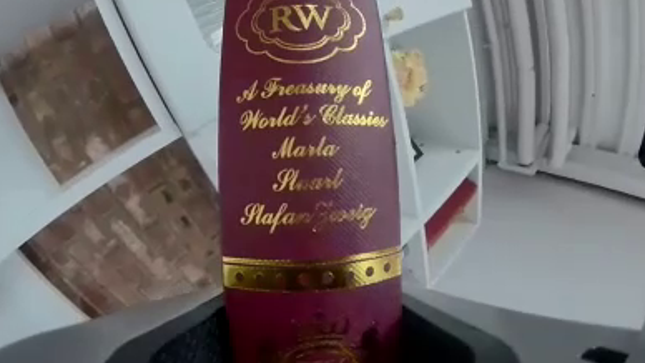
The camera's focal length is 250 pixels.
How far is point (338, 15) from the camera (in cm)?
7.6
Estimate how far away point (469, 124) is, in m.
0.634
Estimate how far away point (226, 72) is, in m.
0.081
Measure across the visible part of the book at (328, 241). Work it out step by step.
True span ≈ 5.9 cm
Edge pixels: (222, 246), (400, 239)
Span in pixels = √((400 − 222)² + (246 − 239)²) = 178 px
